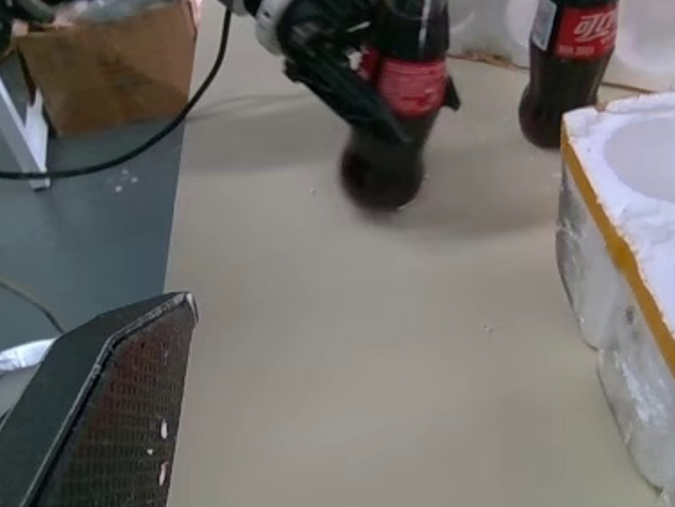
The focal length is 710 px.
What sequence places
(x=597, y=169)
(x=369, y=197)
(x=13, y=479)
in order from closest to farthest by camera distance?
(x=13, y=479) < (x=597, y=169) < (x=369, y=197)

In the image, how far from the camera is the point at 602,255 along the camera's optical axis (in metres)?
0.339

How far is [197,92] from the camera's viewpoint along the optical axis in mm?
580

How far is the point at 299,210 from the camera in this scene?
1.603 ft

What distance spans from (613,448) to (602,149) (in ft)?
0.489

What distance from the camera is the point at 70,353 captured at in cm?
7.5

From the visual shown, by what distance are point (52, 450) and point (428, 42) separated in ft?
1.215

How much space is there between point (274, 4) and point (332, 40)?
1.55 inches

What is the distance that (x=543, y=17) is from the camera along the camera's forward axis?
0.446 metres

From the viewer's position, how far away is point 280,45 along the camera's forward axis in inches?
16.63

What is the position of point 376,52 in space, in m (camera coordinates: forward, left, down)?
(0.406, -0.022, -0.114)

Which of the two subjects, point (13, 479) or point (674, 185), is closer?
point (13, 479)

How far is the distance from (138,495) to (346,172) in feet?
1.326

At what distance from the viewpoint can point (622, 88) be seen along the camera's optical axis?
0.540 meters

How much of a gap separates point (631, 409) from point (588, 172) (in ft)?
0.373

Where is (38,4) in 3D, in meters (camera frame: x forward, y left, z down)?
(0.444, 0.187, -0.156)

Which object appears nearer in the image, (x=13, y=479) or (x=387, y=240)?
(x=13, y=479)

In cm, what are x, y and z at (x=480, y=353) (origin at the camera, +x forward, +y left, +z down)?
(39.7, -8.0, 5.6)

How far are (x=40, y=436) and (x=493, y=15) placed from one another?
1.735ft

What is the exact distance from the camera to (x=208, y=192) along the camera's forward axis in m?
0.509

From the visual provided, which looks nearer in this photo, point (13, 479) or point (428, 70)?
point (13, 479)

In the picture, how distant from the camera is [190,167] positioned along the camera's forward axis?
530 millimetres

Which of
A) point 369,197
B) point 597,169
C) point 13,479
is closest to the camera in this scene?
point 13,479
